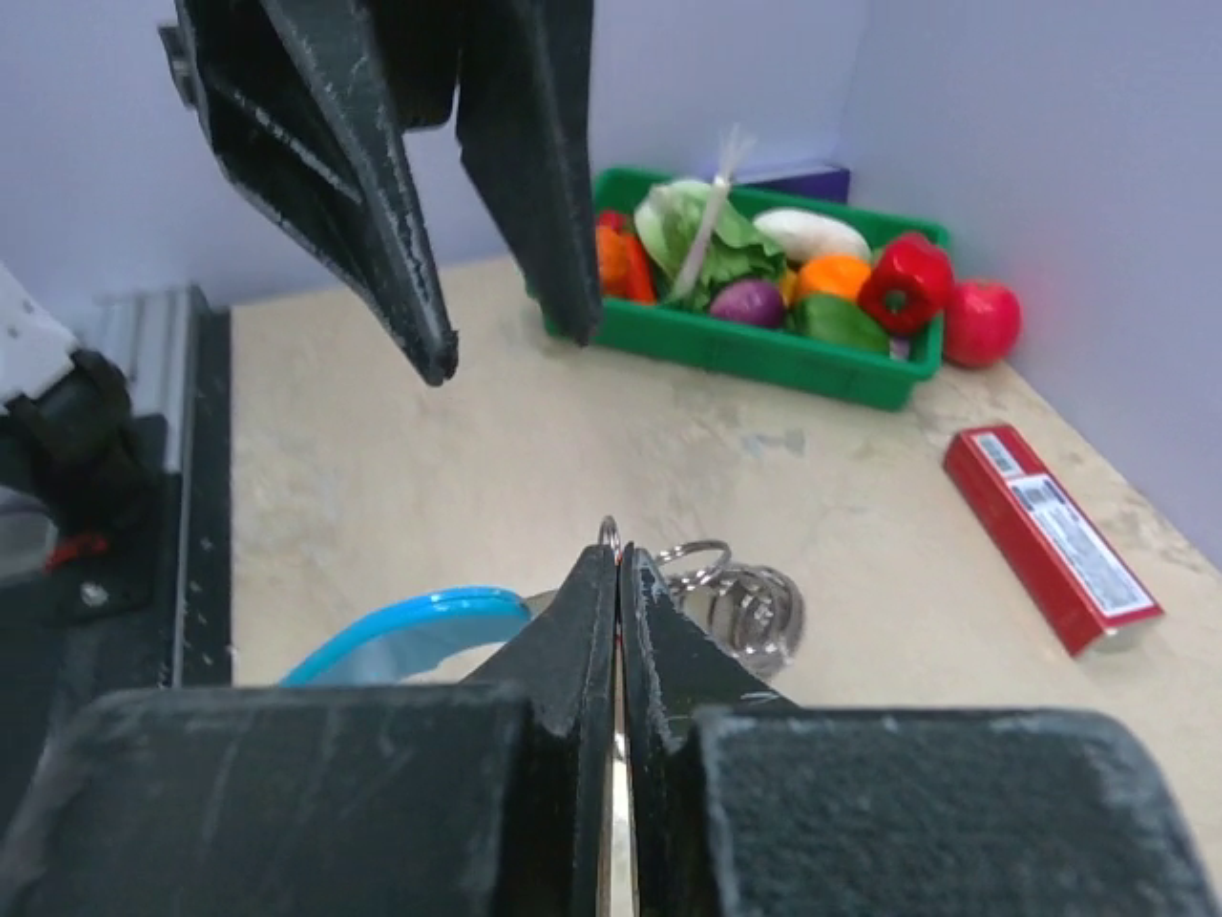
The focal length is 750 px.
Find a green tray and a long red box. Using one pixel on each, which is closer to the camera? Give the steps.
Green tray: at (778, 358), depth ≈ 65.5 cm
Long red box: at (1089, 593), depth ≈ 49.9 cm
Comparison: 49.9 < 65.5
Answer: long red box
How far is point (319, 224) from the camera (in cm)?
16.6
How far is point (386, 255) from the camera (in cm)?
14.4
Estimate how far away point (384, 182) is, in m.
0.14
